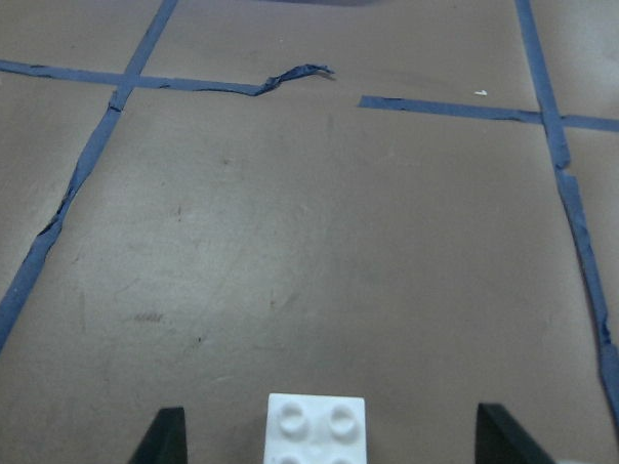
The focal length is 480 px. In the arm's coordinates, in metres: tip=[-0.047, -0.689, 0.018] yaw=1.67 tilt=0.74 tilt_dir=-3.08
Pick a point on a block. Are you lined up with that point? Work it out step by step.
Block: pixel (315, 457)
Spot straight below the gripper: (328, 417)
Offset right in the image ~ -0.005 m
Offset up in the image ~ -0.015 m
Image right, in the arm's axes = (cos(yaw), sin(yaw)) = (cos(1.67), sin(1.67)) = (-0.099, 0.995)
Image up, in the arm's axes = (-sin(yaw), cos(yaw)) = (-0.995, -0.099)
Move = offset right * image right + offset up * image up = -0.005 * (-0.099, 0.995) + (-0.015) * (-0.995, -0.099) = (0.015, -0.003) m
Target = tip + move = (-0.047, -0.689) + (0.015, -0.003) = (-0.032, -0.692) m
Distance to move = sqrt(0.015**2 + (-0.003)**2) = 0.015 m
Lined up (within 0.02 m)? 0.015 < 0.02, so yes
